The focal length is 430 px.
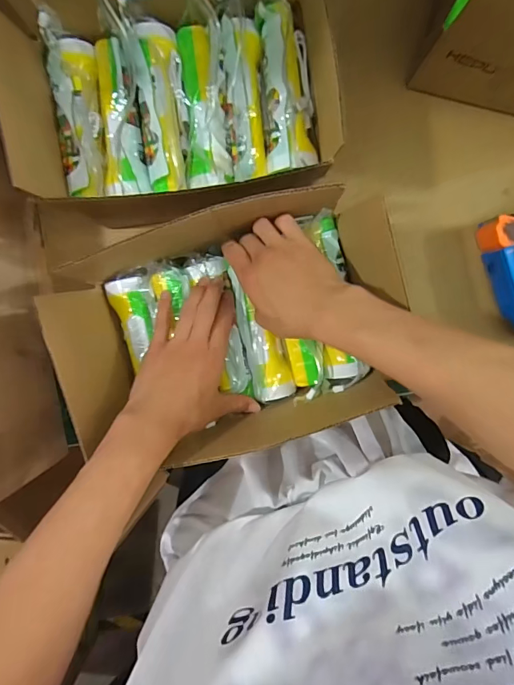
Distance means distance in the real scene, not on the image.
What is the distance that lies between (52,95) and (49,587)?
1.500ft

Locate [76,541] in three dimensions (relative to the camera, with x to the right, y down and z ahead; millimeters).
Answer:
(-128, 141, 305)

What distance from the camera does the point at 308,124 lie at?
0.454 m

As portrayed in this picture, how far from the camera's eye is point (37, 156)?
403mm

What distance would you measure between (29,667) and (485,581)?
26.8cm

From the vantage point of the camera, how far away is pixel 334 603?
0.234 metres

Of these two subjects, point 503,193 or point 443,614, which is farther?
point 503,193

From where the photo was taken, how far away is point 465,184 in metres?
0.541

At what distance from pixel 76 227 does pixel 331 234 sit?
305 millimetres

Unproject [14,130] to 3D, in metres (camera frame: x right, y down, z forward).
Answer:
(-0.211, -0.184, 0.373)

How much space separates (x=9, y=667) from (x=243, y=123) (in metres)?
0.469

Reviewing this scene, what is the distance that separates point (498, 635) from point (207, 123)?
46.0cm

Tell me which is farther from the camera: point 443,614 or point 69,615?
point 69,615

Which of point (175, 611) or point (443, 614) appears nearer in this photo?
point (443, 614)

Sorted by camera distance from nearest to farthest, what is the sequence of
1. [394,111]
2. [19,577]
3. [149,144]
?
[19,577] → [149,144] → [394,111]

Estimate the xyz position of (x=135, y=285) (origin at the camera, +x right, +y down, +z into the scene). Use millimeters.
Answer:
(-130, -61, 459)

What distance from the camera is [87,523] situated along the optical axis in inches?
12.37

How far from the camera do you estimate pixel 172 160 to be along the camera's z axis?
1.365ft

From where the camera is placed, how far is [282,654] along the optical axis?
0.218 metres

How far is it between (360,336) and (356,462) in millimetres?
132

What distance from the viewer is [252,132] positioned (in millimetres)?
432

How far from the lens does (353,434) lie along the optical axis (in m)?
0.433

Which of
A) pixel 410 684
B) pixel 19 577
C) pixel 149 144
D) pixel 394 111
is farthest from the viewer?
pixel 394 111
